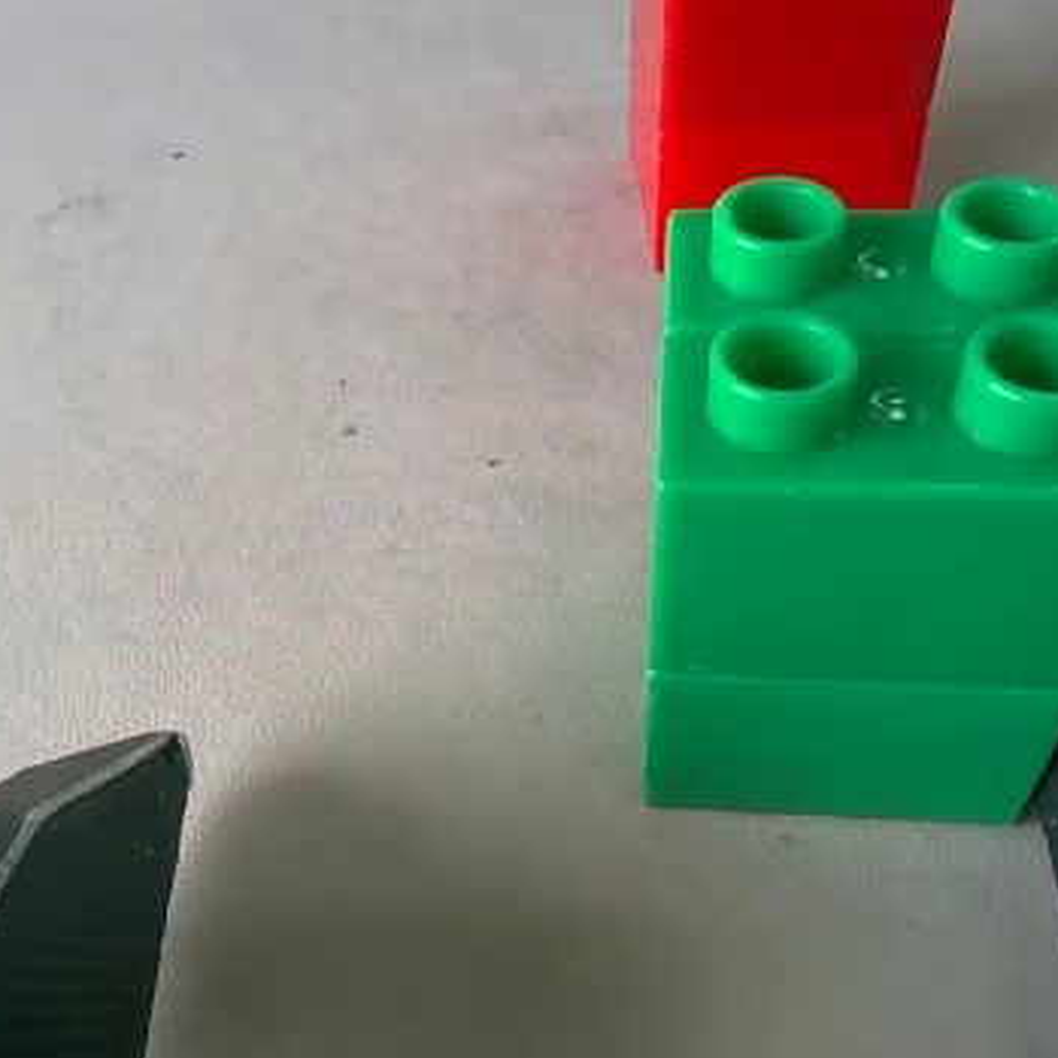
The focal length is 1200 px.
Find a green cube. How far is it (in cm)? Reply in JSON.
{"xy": [801, 747], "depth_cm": 9.3}
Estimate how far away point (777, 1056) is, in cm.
9.1
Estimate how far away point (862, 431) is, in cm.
7.7
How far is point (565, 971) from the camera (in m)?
0.10
